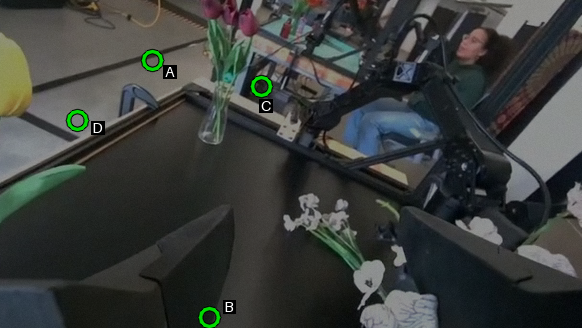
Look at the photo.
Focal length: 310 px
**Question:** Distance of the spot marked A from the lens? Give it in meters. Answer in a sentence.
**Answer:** The image puts the spot marked A at a depth of 3.06 meters.

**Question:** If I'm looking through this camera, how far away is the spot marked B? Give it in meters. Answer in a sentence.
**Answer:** The estimated depth of the spot marked B from the camera is 0.08 meters.

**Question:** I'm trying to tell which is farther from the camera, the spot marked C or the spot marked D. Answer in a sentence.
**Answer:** Of the spot marked C and the spot marked D, the one sitting further away is the spot marked C.

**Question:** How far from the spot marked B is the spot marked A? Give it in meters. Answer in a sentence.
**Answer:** Taking depth into account, the spot marked A and the spot marked B are 3.44 meters apart.

